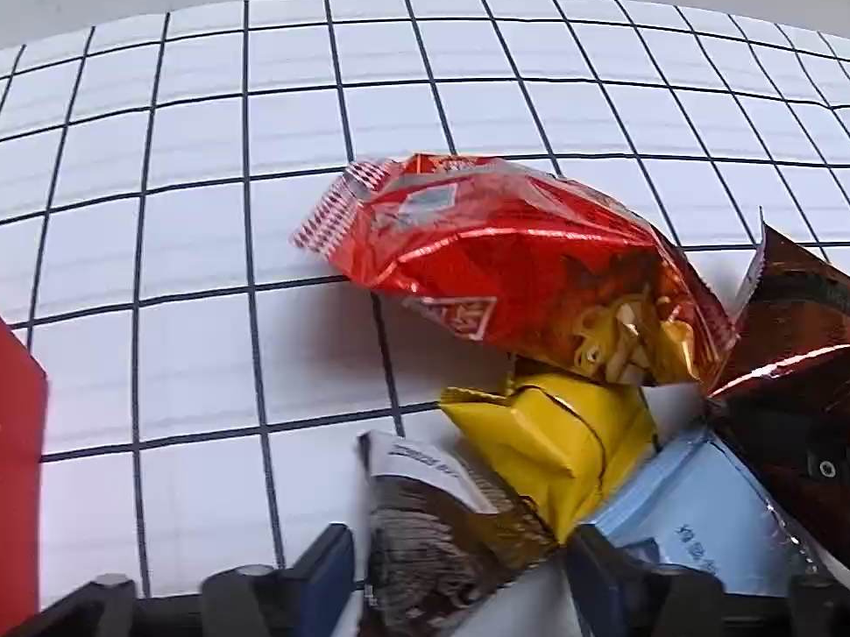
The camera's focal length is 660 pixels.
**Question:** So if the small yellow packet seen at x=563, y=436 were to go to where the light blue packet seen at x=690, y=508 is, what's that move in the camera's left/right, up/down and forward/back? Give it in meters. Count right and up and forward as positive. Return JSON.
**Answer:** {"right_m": 0.034, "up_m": -0.019, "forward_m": 0.002}

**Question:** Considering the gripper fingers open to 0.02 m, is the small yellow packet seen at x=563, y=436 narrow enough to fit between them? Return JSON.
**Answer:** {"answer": false}

